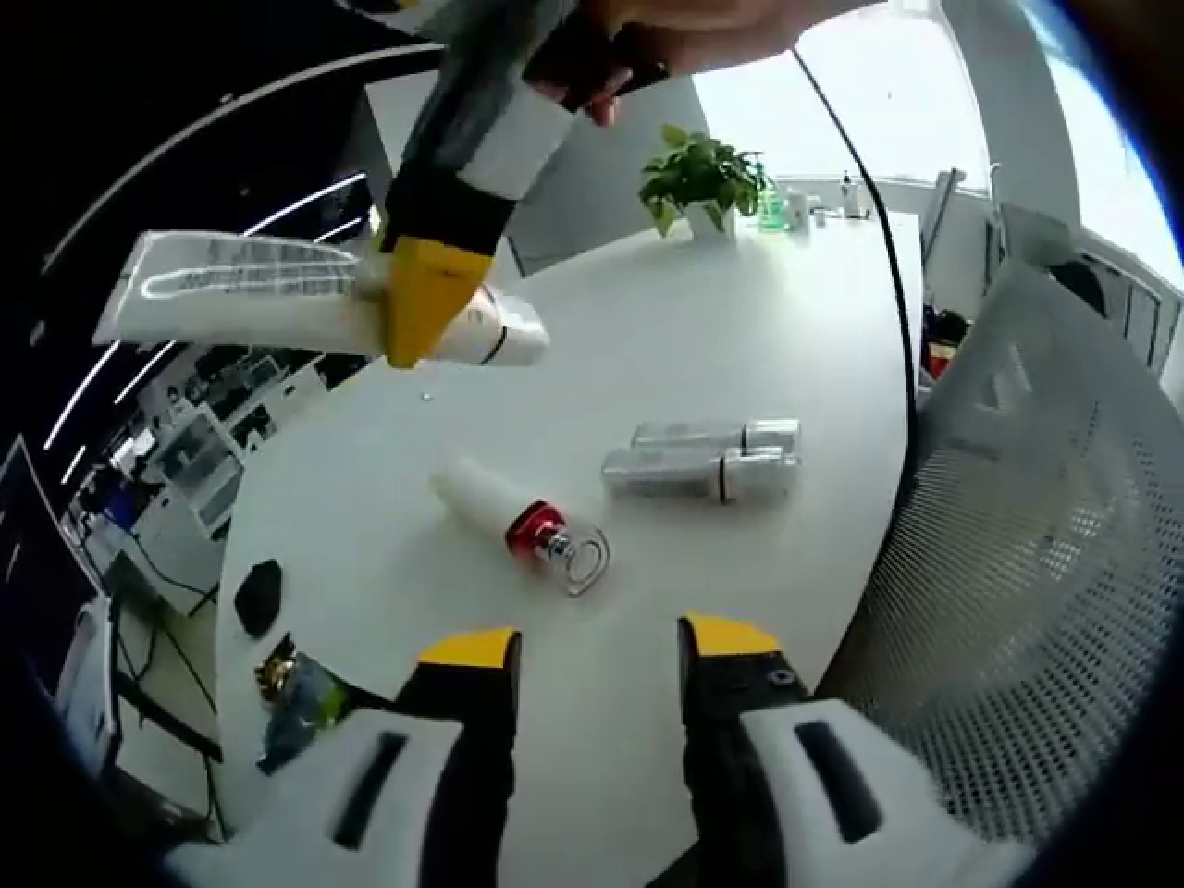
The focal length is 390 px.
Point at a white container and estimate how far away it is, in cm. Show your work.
Position in the image: (679, 472)
Opposite edges: (698, 450), (698, 498)
Span in pixels = 498 - 450 = 48 px
Real span: about 3.1 cm
Distance = focal length * real span / span in pixels = 390 * 3.1 / 48 = 25.2 cm
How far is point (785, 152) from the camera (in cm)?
163.2
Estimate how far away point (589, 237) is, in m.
2.91
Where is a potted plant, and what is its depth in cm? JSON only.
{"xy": [705, 180], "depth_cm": 84.4}
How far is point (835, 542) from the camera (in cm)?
19.6
